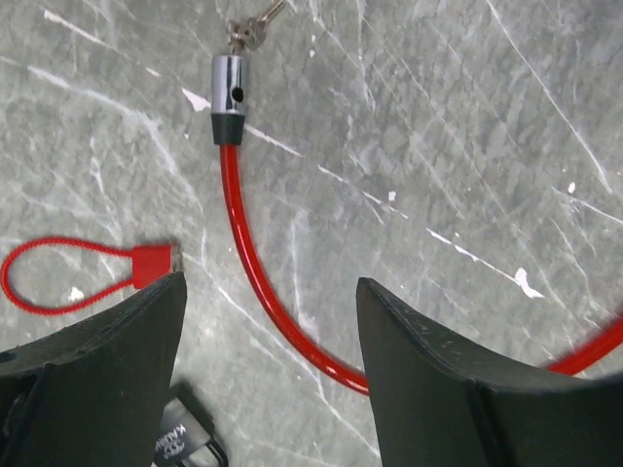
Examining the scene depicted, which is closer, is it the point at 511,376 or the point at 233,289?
the point at 511,376

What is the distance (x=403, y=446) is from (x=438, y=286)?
0.264m

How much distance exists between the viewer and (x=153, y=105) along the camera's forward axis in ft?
1.001

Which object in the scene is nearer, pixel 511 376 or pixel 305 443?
pixel 511 376

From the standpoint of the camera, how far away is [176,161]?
312 mm

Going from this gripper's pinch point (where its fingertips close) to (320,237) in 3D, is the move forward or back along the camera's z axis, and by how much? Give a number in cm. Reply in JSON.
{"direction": "forward", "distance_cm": 18.1}

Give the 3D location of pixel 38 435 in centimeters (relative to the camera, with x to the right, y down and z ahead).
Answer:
(-4.1, 3.1, 6.1)

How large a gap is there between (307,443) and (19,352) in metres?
0.321

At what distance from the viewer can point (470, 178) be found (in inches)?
13.08

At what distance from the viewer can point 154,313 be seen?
0.112m

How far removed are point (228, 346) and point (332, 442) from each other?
0.122 m

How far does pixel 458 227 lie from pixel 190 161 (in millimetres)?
214

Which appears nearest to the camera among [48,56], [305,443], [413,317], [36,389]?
[36,389]

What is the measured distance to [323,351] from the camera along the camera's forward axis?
13.51 inches

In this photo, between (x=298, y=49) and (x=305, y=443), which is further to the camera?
(x=305, y=443)

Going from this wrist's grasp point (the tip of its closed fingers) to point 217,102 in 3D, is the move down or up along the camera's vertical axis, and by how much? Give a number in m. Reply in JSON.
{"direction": "up", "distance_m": 0.110}

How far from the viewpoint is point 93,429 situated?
0.254ft

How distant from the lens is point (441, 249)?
33.9 cm

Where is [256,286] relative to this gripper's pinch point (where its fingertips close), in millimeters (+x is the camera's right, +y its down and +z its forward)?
(-28, 23, 174)

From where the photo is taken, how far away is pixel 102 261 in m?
0.318

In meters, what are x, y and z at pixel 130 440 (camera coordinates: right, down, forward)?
(-0.043, 0.049, 0.096)

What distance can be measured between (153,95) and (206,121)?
43mm

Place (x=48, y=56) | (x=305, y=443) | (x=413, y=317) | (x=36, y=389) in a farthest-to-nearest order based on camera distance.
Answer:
(x=305, y=443) > (x=48, y=56) > (x=413, y=317) > (x=36, y=389)

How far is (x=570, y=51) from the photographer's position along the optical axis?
1.063ft

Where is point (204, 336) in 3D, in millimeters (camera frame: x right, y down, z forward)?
(-86, 83, 333)

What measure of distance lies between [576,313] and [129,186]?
1.225 feet

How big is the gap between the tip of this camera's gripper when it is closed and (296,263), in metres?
0.182
